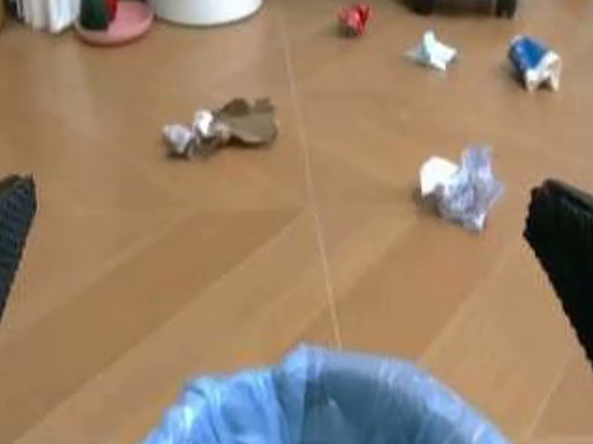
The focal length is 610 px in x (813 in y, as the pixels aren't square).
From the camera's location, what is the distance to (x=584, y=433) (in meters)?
0.721

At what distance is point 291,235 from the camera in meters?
0.948

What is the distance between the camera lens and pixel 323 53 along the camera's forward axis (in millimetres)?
1470

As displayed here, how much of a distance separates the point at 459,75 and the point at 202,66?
58.8 cm

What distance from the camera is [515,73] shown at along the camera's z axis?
55.83 inches

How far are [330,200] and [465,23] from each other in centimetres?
82.2

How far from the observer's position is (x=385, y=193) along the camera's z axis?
1.047 metres

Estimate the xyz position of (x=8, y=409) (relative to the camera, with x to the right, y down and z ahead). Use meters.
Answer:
(-0.340, 0.166, 0.683)

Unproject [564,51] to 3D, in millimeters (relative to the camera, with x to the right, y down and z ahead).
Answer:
(646, -314, 1523)

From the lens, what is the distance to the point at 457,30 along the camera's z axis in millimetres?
1601

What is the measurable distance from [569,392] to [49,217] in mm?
770

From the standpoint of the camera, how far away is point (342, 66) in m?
1.414

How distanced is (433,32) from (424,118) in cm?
39.8

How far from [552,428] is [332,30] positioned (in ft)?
3.403

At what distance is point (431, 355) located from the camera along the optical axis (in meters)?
0.792

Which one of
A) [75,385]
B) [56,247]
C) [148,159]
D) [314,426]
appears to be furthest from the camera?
[148,159]

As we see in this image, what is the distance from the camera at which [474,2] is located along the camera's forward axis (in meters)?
1.757

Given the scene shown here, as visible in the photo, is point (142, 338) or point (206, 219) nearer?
point (142, 338)

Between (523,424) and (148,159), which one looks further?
(148,159)

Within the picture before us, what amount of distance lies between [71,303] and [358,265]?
1.362 ft

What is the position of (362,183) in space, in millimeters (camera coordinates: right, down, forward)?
(113, -52, 1070)

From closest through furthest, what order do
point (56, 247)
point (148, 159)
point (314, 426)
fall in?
point (314, 426)
point (56, 247)
point (148, 159)

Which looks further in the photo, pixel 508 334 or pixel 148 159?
pixel 148 159
